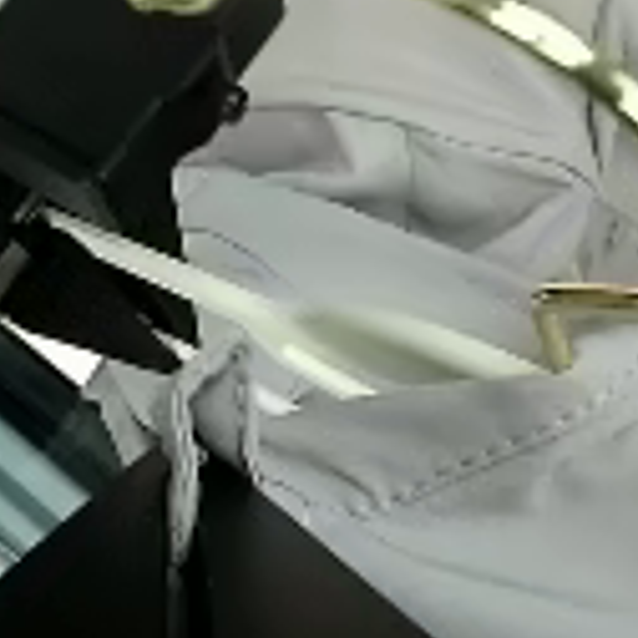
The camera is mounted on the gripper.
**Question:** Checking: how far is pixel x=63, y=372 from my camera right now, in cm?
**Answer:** 46.9

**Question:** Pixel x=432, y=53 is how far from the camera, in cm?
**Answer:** 39.8

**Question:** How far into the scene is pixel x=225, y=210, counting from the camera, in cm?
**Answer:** 39.4

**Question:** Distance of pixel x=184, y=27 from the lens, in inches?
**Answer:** 7.9

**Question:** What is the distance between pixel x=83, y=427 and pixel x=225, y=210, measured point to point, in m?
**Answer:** 0.125

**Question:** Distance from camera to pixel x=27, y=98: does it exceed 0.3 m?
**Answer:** no

